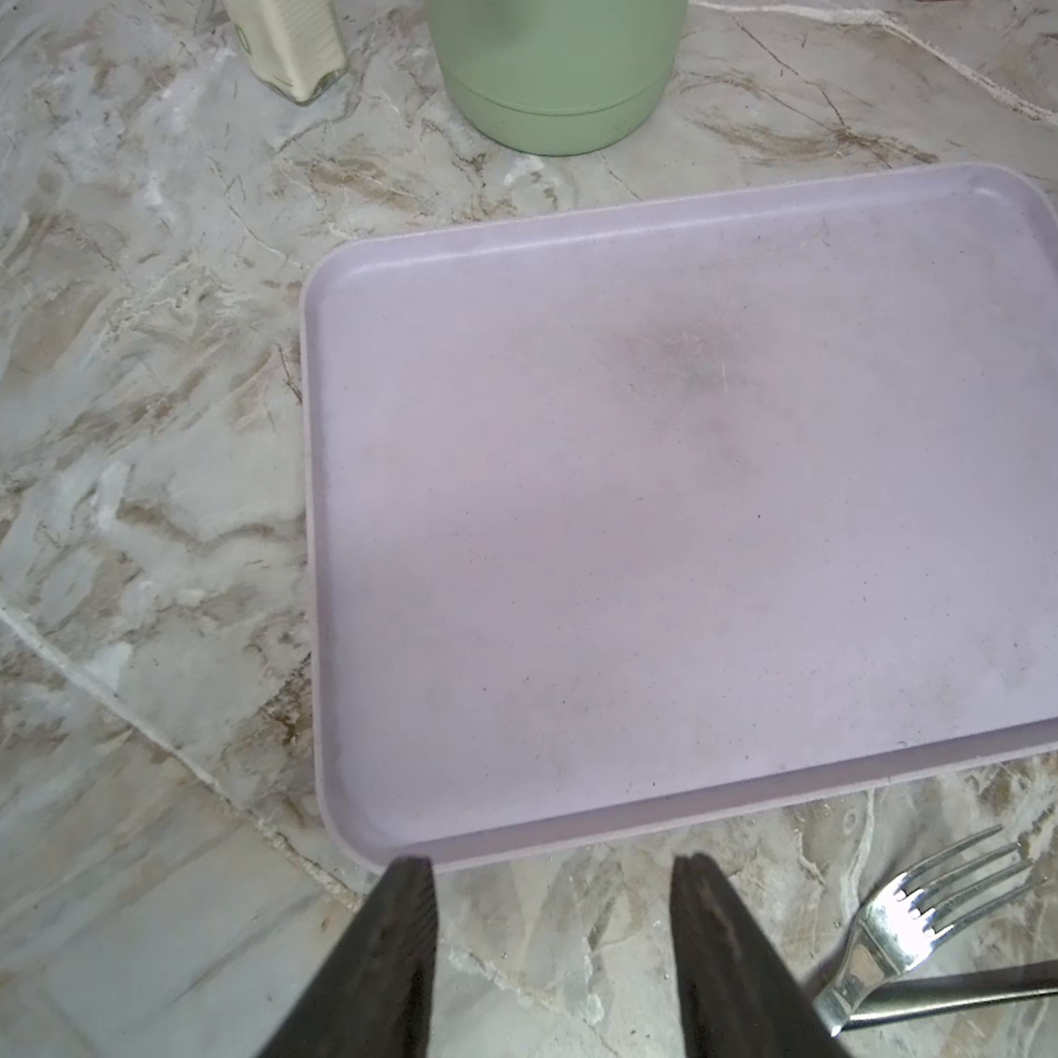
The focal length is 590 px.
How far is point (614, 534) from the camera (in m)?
0.26
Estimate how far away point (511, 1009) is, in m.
0.21
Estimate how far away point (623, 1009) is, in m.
0.21
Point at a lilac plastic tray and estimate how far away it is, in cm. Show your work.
Position in the image: (761, 523)
Endpoints: (717, 195), (804, 798)
Span in the image = √((804 − 717)² + (798 − 195)²) = 609 px
Actual span ≈ 27.2 cm
Distance = focal length × actual span ÷ span in the image = 590 × 27.2 ÷ 609 = 26.4 cm
